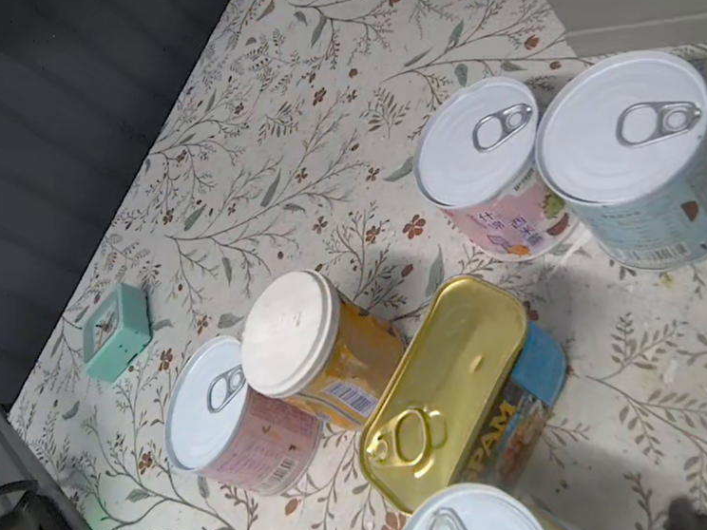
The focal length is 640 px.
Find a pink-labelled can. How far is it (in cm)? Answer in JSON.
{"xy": [241, 439], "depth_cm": 34.9}
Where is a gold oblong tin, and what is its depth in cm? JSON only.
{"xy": [419, 434], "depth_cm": 28.7}
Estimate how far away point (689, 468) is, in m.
0.255
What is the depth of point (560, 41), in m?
0.415
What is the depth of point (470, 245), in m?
0.383
